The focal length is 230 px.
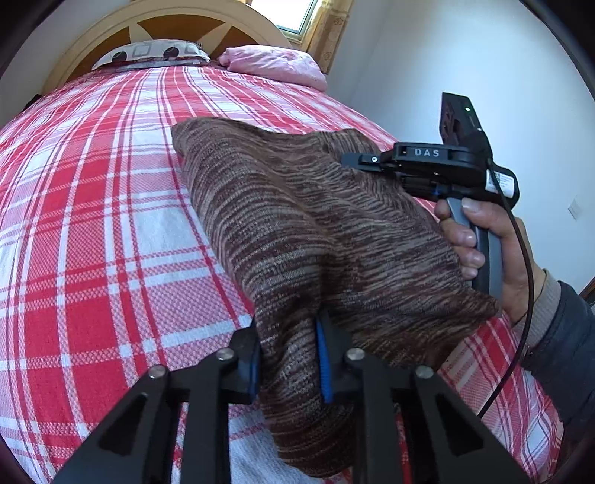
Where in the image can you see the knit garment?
[316,231]

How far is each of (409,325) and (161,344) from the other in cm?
13.9

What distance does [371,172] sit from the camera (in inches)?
7.46

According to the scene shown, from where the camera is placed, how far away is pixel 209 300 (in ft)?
0.41

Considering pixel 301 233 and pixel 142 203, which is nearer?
pixel 301 233

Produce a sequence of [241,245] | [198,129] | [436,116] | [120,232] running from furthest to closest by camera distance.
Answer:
[436,116], [198,129], [120,232], [241,245]

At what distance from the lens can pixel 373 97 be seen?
5.118ft

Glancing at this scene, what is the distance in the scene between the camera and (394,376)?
0.07m

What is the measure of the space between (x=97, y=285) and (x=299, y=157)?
19.3 centimetres

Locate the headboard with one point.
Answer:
(178, 18)

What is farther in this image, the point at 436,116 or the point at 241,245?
the point at 436,116

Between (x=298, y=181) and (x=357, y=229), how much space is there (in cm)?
5.9

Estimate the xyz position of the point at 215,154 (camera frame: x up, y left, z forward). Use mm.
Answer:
(62, 49, 132)

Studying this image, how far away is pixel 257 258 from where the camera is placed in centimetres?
10.1

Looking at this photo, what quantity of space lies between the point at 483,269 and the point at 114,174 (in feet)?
1.14

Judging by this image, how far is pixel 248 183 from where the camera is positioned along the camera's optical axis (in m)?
0.12

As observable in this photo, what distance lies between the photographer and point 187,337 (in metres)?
0.11

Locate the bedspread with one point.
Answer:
[93, 223]

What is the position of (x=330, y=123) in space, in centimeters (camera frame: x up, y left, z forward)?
(33.1, -10.5, 51.7)

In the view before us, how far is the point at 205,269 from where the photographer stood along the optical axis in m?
0.14
